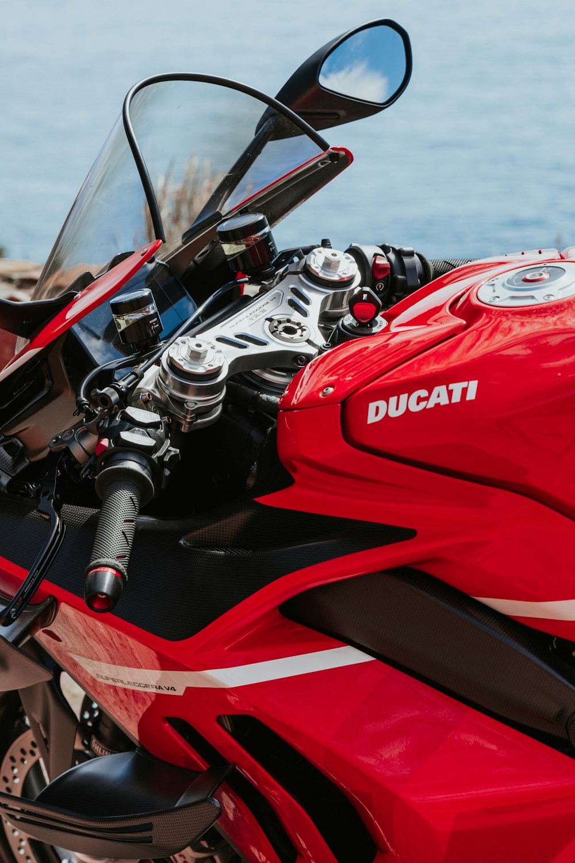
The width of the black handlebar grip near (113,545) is 3 centimetres.
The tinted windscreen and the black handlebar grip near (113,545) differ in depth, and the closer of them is the black handlebar grip.
